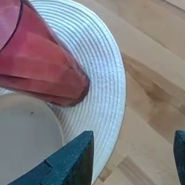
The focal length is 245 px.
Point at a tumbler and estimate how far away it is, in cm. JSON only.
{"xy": [13, 40], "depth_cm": 18.6}
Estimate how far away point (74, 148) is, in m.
0.085
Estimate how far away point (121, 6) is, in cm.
35.8
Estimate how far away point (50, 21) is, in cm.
39.3
